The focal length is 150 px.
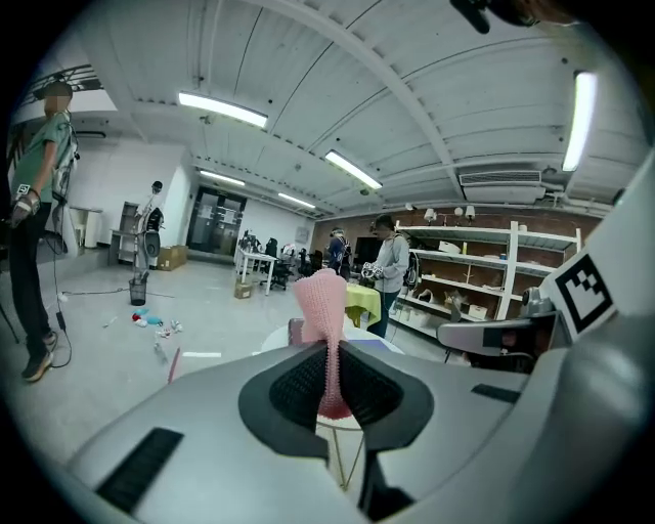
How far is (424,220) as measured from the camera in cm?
293.7

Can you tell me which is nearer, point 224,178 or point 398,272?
point 398,272

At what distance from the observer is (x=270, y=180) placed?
3974mm

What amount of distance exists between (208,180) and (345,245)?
15.766 ft

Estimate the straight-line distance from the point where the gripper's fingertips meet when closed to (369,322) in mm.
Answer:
1477

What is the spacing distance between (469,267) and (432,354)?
134.5 cm

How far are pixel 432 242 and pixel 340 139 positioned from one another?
8.151ft

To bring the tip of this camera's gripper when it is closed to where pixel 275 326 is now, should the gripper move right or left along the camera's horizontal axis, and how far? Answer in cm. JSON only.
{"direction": "left", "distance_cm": 67.1}

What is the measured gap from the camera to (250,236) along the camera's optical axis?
3.50 meters

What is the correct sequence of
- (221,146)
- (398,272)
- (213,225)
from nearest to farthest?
(398,272) → (221,146) → (213,225)

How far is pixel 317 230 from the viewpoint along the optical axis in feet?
20.07

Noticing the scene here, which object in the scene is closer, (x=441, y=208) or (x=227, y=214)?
(x=441, y=208)

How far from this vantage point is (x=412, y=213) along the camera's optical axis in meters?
3.18

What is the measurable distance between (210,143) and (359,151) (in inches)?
123.87

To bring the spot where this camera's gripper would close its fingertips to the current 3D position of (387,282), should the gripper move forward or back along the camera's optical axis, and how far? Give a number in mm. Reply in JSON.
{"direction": "forward", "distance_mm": 1417}

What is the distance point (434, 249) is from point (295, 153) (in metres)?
2.97

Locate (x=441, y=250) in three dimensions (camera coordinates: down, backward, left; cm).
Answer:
(-23.4, -212.7, -175.5)

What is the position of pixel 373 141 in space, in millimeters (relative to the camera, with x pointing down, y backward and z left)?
(-1901, -1965, -660)

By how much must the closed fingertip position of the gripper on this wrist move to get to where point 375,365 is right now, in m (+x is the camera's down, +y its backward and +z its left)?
(0.002, 0.035, -0.017)

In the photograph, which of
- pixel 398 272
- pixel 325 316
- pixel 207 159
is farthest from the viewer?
pixel 207 159

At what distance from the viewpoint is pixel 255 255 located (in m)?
2.65

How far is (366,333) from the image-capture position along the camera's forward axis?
63.5 centimetres

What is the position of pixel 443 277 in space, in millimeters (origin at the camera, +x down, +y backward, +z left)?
(231, -2425, -2047)

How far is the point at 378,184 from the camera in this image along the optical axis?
251.9cm

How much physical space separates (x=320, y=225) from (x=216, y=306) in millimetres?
4922

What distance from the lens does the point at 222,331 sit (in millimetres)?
1349

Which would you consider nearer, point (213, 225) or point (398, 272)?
point (398, 272)
